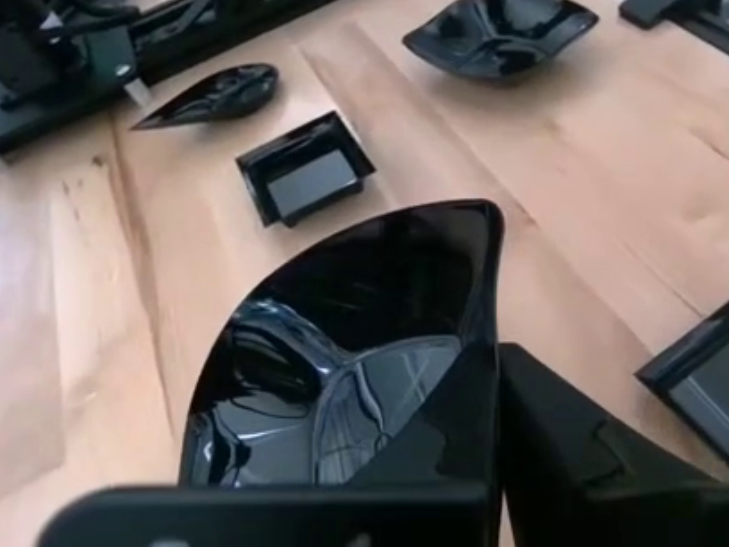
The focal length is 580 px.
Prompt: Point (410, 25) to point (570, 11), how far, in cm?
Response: 12.2 cm

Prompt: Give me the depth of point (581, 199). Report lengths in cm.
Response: 26.1 cm

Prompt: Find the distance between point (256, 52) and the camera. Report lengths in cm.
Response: 42.8 cm

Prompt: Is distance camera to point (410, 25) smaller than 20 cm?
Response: no

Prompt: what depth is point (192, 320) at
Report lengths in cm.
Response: 29.0 cm

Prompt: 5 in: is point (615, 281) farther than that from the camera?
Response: yes

